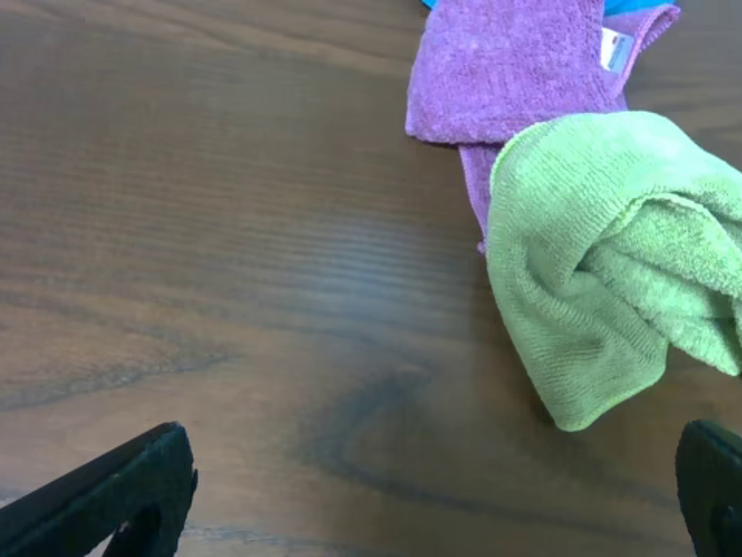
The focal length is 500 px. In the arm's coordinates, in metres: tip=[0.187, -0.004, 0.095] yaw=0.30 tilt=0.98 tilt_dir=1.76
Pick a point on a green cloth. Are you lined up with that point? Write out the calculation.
Green cloth: at (650, 254)
Going straight down, the gripper lands at: (378, 516)
Gap right in the image ≈ 0.089 m
Gap up in the image ≈ 0.084 m
Image right, in the arm's axes = (cos(yaw), sin(yaw)) = (cos(0.30), sin(0.30)) = (0.955, 0.296)
Image up, in the arm's axes = (-sin(yaw), cos(yaw)) = (-0.296, 0.955)
Move = gap right × image right + gap up × image up = 0.089 × (0.955, 0.296) + 0.084 × (-0.296, 0.955) = (0.060, 0.107) m
Goal = tip + move = (0.187, -0.004) + (0.060, 0.107) = (0.247, 0.103) m
Length of the move = √(0.060² + 0.107²) = 0.123 m
Lined up (within 0.02 m)? 0.123 ≥ 0.02, so no
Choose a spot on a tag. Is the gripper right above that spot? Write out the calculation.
Tag: at (619, 44)
Going straight down, the gripper lands at: (378, 516)
Gap right in the image ≈ 0.118 m
Gap up in the image ≈ 0.244 m
Image right, in the arm's axes = (cos(yaw), sin(yaw)) = (cos(0.30), sin(0.30)) = (0.955, 0.296)
Image up, in the arm's axes = (-sin(yaw), cos(yaw)) = (-0.296, 0.955)
Move = gap right × image right + gap up × image up = 0.118 × (0.955, 0.296) + 0.244 × (-0.296, 0.955) = (0.040, 0.268) m
Goal = tip + move = (0.187, -0.004) + (0.040, 0.268) = (0.227, 0.264) m
Length of the move = √(0.040² + 0.268²) = 0.271 m
Lined up (within 0.02 m)? 0.271 ≥ 0.02, so no
